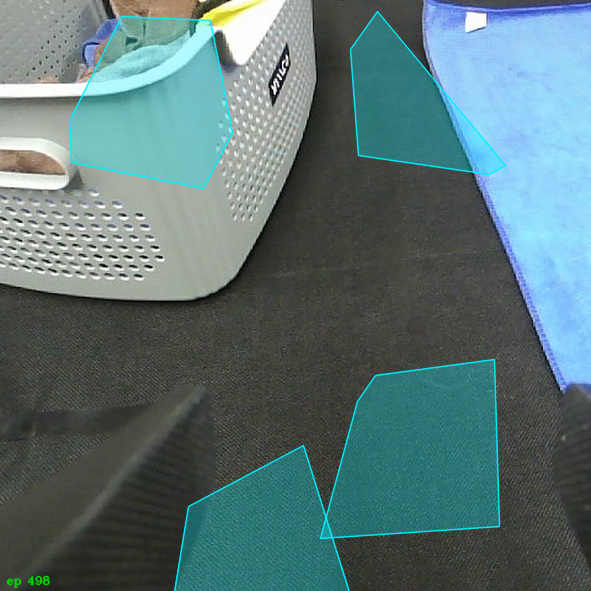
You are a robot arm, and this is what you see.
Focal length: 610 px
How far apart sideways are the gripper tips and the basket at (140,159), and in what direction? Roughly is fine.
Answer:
Left 13 centimetres
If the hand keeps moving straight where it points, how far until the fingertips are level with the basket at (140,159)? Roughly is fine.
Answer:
24 centimetres
